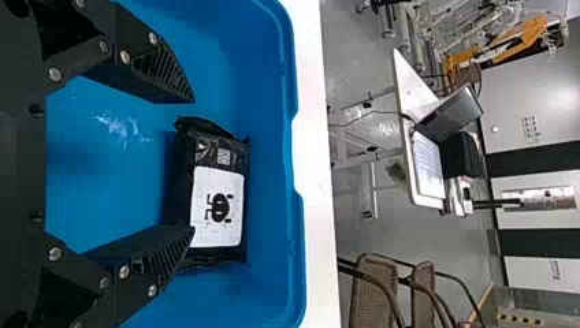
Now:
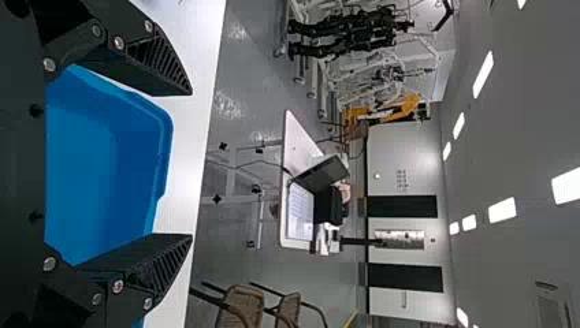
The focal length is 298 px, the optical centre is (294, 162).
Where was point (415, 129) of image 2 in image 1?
[543, 61]
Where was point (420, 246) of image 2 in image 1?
[570, 205]
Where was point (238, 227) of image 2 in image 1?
[352, 198]
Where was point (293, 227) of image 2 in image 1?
[424, 182]
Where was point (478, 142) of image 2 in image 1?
out of view
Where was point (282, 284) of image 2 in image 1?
[408, 255]
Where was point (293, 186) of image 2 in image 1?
[416, 135]
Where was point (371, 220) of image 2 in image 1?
[495, 181]
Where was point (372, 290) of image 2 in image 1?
[508, 260]
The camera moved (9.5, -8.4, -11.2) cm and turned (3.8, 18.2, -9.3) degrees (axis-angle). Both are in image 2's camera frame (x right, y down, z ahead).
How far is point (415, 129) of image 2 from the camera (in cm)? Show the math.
In image 1: (543, 61)
Lens distortion: small
Without the rotation = (543, 61) rotated by (-3.8, -18.2, 9.3) degrees = (419, 125)
Disparity in x = 419 - 415 = 4 px, too small to triangulate
Estimated depth ≈ 880.7 cm
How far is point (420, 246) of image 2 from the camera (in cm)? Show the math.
In image 1: (570, 205)
Lens distortion: small
Without the rotation = (570, 205) rotated by (-3.8, -18.2, 9.3) degrees = (424, 245)
Disparity in x = 424 - 420 = 4 px, too small to triangulate
Estimated depth ≈ 877.6 cm
